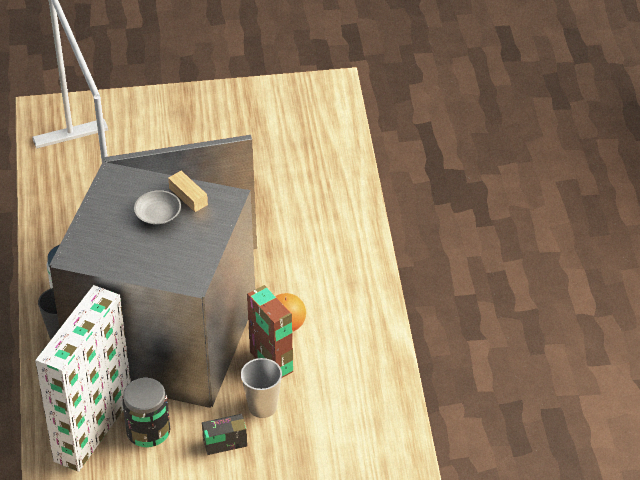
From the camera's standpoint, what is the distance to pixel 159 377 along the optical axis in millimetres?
3565

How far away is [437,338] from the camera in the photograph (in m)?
4.786

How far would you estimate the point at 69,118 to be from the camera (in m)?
4.064

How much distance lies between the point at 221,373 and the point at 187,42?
214.8 centimetres

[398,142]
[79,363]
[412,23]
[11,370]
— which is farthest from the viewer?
[412,23]

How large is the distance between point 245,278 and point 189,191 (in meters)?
0.235

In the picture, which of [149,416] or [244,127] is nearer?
[149,416]

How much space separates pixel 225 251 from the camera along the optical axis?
3454 millimetres

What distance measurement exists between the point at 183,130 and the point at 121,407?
775 millimetres

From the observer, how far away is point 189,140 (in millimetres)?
4093

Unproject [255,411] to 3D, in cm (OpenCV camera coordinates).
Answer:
(-12.0, 31.9, 355.8)

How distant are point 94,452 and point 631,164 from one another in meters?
2.197

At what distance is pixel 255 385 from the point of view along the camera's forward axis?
3.581m

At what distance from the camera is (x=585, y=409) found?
4626mm

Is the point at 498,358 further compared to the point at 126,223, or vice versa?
the point at 498,358

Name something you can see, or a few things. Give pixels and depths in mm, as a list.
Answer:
- cup [261, 386]: 3587 mm

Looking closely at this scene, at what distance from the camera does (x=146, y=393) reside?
3.468m

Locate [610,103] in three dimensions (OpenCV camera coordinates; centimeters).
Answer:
(81.9, -38.5, 538.2)
